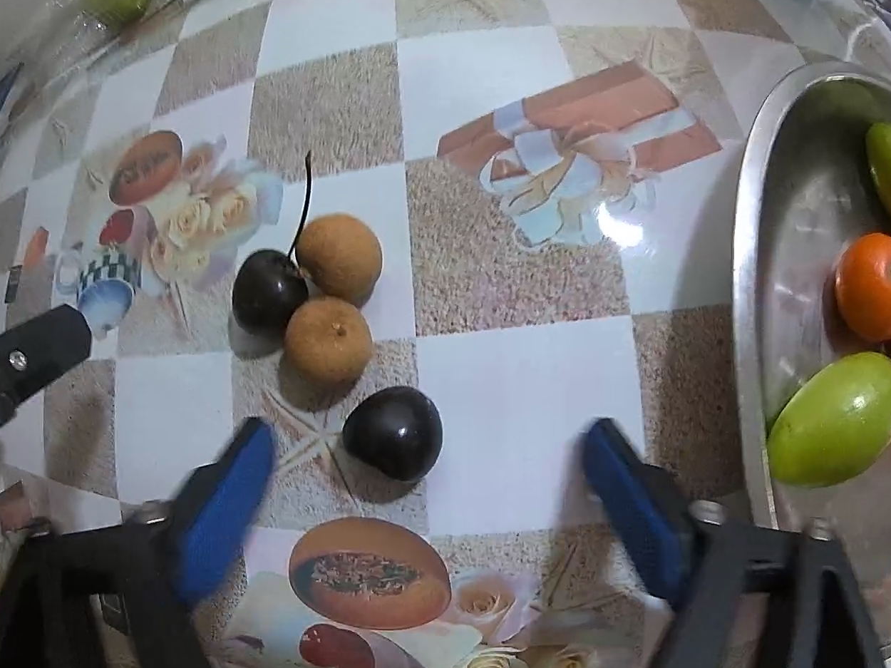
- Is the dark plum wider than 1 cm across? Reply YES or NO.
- YES
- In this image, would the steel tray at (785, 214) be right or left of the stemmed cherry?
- right
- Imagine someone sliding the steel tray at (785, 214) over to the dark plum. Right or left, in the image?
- left
